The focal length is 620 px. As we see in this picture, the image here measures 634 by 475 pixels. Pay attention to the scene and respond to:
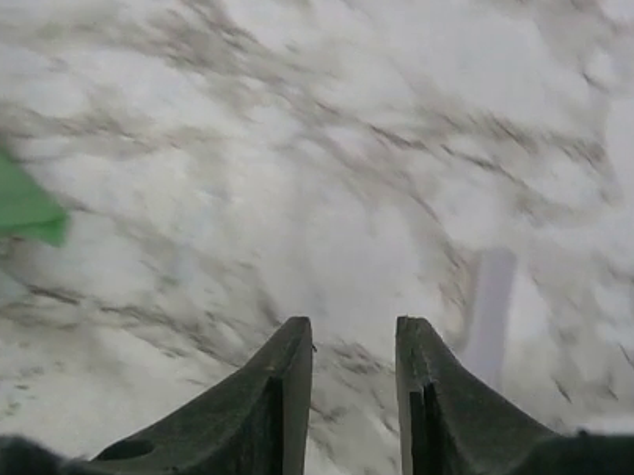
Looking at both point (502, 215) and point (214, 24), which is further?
point (214, 24)

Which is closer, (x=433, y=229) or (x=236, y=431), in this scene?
(x=236, y=431)

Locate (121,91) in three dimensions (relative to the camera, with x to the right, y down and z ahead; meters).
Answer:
(-0.107, -0.080, 0.354)

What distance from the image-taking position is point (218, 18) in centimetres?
35.1

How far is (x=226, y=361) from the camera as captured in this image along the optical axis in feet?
1.103

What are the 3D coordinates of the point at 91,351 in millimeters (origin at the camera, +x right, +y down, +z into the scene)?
(-120, 62, 345)

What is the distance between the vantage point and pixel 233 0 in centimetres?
35.1

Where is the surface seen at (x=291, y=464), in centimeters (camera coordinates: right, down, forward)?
(-0.4, 3.9, 10.5)

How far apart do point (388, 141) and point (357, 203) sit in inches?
1.48

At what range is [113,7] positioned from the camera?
0.358m

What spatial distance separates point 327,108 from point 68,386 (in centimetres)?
20.5

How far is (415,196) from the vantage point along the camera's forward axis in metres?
0.331

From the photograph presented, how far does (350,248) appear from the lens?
0.333 meters

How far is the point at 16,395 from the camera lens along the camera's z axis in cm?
34.7

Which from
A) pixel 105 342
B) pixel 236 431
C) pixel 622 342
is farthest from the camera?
pixel 105 342

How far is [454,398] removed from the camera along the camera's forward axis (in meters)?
0.091

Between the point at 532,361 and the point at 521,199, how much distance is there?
0.285ft

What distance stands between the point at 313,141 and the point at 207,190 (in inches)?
2.48

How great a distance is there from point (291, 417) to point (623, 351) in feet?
0.886

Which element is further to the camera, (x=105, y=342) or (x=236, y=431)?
(x=105, y=342)

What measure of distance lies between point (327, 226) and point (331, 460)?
0.124 metres

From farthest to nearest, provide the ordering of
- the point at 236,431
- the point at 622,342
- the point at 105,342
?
the point at 105,342
the point at 622,342
the point at 236,431

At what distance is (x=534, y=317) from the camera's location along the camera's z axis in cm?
31.9
